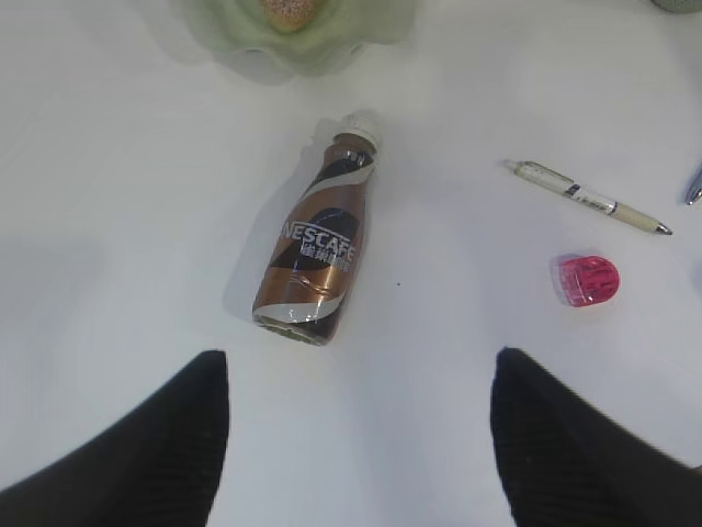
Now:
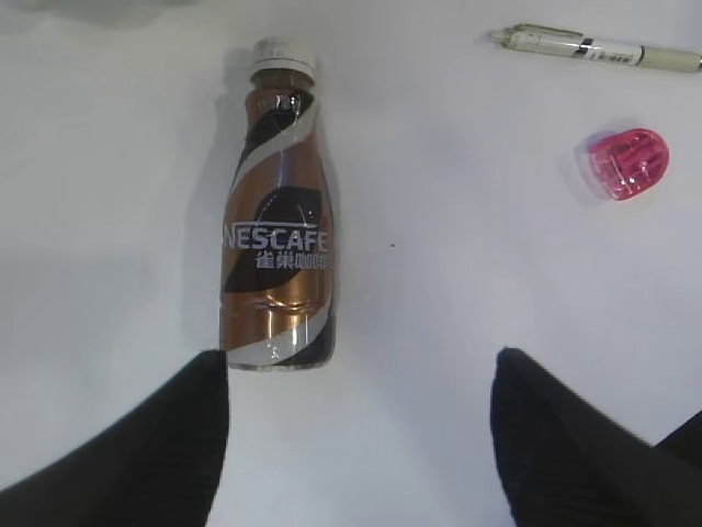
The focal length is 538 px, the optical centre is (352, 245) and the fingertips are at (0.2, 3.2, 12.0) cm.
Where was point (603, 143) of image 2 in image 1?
[571, 261]
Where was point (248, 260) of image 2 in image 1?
[296, 247]
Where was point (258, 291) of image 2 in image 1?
[296, 269]
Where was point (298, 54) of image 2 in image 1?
[371, 130]
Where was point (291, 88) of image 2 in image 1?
[359, 149]
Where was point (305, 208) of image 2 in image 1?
[346, 226]
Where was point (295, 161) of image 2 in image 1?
[349, 195]
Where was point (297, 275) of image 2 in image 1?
[327, 267]
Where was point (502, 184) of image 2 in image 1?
[491, 269]
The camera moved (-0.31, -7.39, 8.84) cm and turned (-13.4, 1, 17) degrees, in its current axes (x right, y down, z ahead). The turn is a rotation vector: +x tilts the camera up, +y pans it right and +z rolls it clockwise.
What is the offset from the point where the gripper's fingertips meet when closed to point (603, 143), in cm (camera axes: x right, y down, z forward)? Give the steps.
Match in image 1: (571, 261)
Lens distortion: small
Without the rotation = (571, 261) rotated by (13.4, -1, -17) degrees = (544, 70)
Shift in y = 70 − 143 = -73 px
Pixels from centre = 70 − 245 = -175 px
Depth = (focal length × move down − pixels from centre × move ahead) / shift = (538 × (-7.39) − (-175) × 8.84) / (-73) = (-3975.82 − (-1547)) / (-73) = -2428.82 / (-73) = 33.3 cm
Right of the camera ≈ 15.4 cm
Down from the camera ≈ -6.2 cm
From the fingertips = (right, down, depth) − fingertips = (15.4, -6.2, 33.3) − (0.2, 3.2, 12.0) = (15.2, -9.4, 21.3) cm
Between the fingers? no
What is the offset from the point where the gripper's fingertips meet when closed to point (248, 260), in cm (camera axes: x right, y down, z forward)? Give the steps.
Match in image 1: (296, 247)
Lens distortion: small
Without the rotation = (296, 247) rotated by (13.4, -1, -17) degrees = (269, 139)
Shift in y = 139 − 260 = -121 px
Pixels from centre = 139 − 245 = -106 px
Depth = (focal length × move down − pixels from centre × move ahead) / shift = (538 × (-7.39) − (-106) × 8.84) / (-121) = (-3975.82 − (-937.04)) / (-121) = -3038.78 / (-121) = 25.1 cm
Right of the camera = (x − centre x) × depth / focal length = (248 − 352) × 25.1 / 538 = -4.9 cm
Down from the camera = (y − centre y) × depth / focal length = (260 − 245) × 25.1 / 538 = 0.7 cm
From the fingertips = (right, down, depth) − fingertips = (-4.9, 0.7, 25.1) − (0.2, 3.2, 12.0) = (-5.1, -2.5, 13.1) cm
Between the fingers? no
